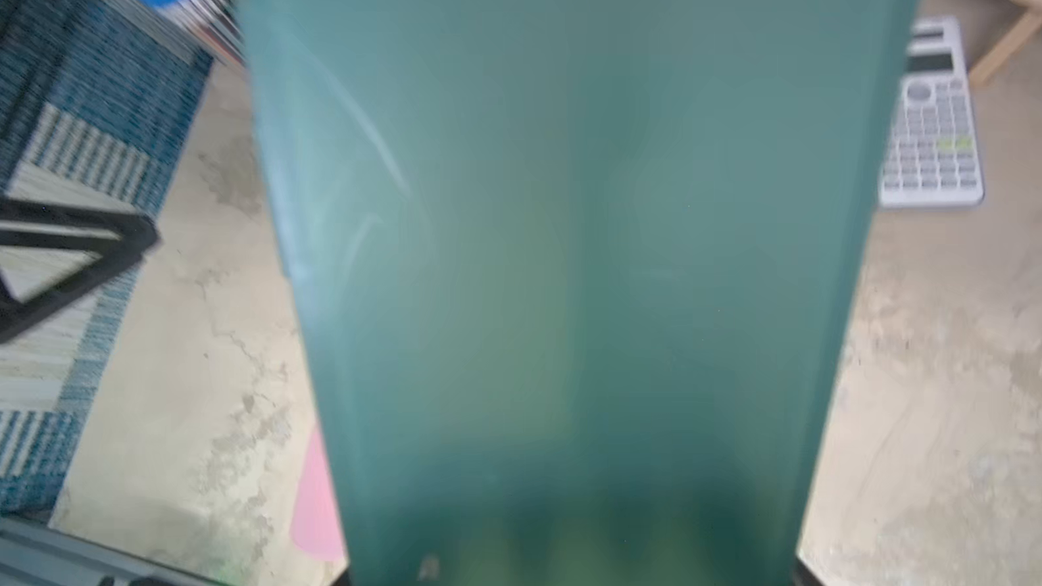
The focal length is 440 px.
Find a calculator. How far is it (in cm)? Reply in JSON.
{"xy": [931, 168], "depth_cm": 37.9}
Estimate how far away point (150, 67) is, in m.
0.61
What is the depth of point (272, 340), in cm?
49.9
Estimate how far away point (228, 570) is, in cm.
44.1
